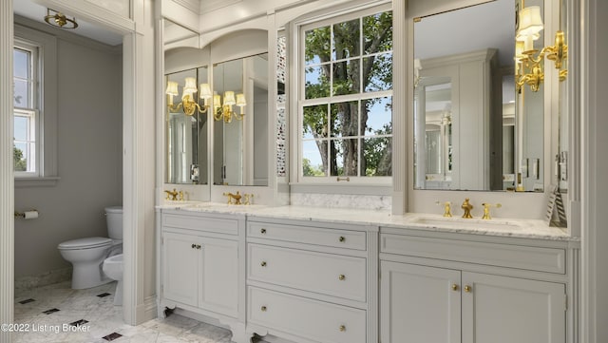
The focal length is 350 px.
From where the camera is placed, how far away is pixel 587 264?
58.1 inches

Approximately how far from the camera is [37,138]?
364 centimetres

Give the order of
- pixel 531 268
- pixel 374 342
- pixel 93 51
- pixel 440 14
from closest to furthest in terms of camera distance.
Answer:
pixel 531 268
pixel 374 342
pixel 440 14
pixel 93 51

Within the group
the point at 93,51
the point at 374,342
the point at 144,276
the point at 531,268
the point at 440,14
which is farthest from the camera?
the point at 93,51

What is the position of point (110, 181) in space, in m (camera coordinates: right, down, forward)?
(-2.39, 0.12, 4.35)

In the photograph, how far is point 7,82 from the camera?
220 cm

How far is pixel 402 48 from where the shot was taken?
230 cm

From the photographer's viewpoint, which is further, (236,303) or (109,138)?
(109,138)

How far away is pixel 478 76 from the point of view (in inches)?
88.0

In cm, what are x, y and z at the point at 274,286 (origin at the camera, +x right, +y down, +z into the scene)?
(-20, 76, 233)

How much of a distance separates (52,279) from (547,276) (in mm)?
4396

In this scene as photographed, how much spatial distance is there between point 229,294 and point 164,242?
0.77 metres

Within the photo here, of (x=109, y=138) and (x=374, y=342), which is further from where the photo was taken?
(x=109, y=138)

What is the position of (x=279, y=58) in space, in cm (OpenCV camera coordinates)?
(-20, -94, 292)

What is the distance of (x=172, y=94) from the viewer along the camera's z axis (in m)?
3.25

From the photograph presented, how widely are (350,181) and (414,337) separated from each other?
119 centimetres

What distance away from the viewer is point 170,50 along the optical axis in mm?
3211

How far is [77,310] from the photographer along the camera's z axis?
119 inches

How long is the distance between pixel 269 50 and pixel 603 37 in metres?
2.19

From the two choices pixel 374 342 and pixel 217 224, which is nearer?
pixel 374 342

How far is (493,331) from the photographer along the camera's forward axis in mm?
1708

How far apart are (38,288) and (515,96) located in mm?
4555

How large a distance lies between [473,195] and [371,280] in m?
0.87
